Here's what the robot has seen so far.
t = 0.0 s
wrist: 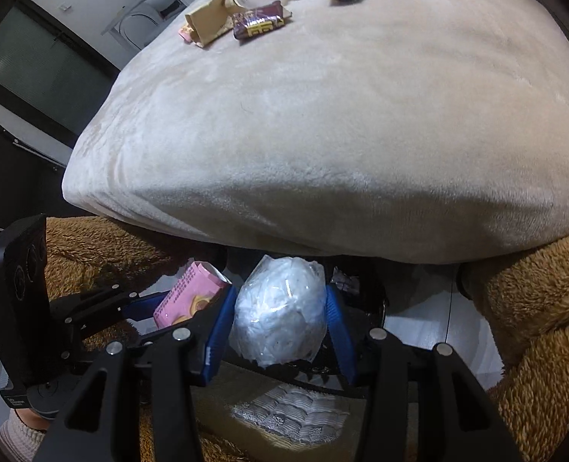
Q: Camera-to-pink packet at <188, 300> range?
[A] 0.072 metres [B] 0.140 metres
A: [B]
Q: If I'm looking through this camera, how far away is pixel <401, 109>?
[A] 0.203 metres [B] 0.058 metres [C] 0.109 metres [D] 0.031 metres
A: [C]
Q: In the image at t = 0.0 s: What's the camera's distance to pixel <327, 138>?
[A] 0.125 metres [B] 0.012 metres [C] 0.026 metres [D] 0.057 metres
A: [A]
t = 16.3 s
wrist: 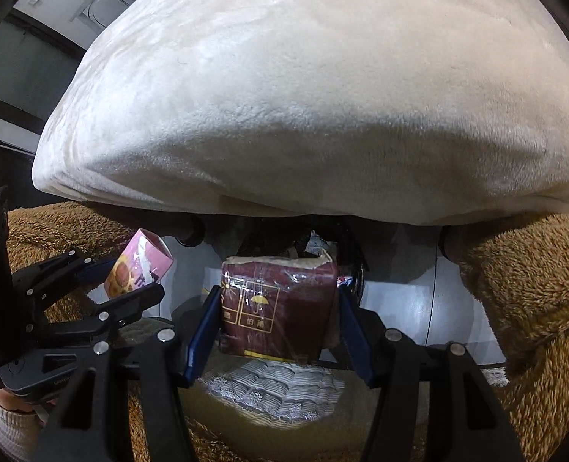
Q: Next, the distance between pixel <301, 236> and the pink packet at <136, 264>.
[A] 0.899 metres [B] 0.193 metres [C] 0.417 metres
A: [C]
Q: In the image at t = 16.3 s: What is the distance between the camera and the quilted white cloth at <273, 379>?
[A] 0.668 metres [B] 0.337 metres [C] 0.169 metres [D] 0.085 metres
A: [B]
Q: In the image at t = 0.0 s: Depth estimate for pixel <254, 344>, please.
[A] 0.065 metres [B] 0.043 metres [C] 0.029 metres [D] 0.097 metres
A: [D]
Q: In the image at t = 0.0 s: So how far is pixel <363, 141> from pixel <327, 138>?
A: 0.021 metres
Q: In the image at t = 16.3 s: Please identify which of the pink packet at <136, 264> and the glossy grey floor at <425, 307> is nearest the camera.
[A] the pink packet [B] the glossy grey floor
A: [A]
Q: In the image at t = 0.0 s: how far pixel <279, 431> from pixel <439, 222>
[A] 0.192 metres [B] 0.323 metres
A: [B]
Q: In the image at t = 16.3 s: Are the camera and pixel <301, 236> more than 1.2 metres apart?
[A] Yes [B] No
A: [B]
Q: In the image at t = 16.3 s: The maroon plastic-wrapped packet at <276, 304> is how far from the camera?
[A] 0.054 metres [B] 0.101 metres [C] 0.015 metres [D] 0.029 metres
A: [B]
